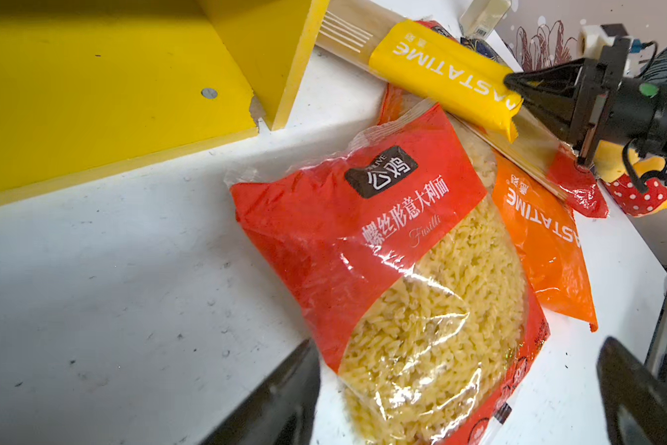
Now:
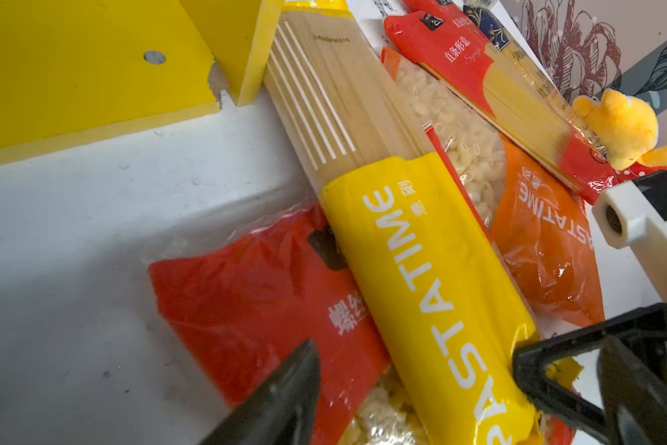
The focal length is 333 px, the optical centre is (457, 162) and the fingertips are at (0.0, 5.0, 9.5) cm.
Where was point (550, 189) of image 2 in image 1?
[537, 195]
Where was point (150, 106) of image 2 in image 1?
[206, 130]
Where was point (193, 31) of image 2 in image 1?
[237, 71]
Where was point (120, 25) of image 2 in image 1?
[183, 69]
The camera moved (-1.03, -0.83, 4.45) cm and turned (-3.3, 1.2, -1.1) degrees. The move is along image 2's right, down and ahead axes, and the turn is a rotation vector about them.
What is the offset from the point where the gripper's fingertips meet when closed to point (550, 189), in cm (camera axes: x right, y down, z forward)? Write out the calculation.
Match in image 1: (537, 195)
Lens distortion: small
Corrected for the turn = (537, 195) rotated by (3.3, -1.2, 1.1) degrees = (529, 177)
Shift in x = 529 - 550 = -21 px
Pixels from centre = 529 - 457 = 72 px
Depth = (focal length × move right - pixels from centre × move ahead) / shift = (333 × (-1.03) - 72 × 4.45) / (-21) = (-342.99 - 320.4) / (-21) = -663.39 / (-21) = 31.6 cm
Right of the camera ≈ 8.8 cm
Down from the camera ≈ 2.4 cm
Offset = (right, down, depth) - fingertips = (8.8, 2.4, 31.6) - (0.0, 5.0, 9.5) = (8.8, -2.6, 22.1) cm
Between the fingers? no
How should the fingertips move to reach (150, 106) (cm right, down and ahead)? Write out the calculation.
Match in image 1: (206, 130)
Lens distortion: small
Corrected for the turn = (206, 130) rotated by (3.3, -1.2, 1.1) degrees = (194, 105)
Shift in x = 194 - 150 = 44 px
Pixels from centre = 194 - 457 = -263 px
Depth = (focal length × move right - pixels from centre × move ahead) / shift = (333 × (-1.03) - (-263) × 4.45) / 44 = (-342.99 - (-1170.35)) / 44 = 827.36 / 44 = 18.8 cm
Right of the camera ≈ -17.4 cm
Down from the camera ≈ -3.0 cm
Offset = (right, down, depth) - fingertips = (-17.4, -3.0, 18.8) - (0.0, 5.0, 9.5) = (-17.4, -8.0, 9.3) cm
Between the fingers? no
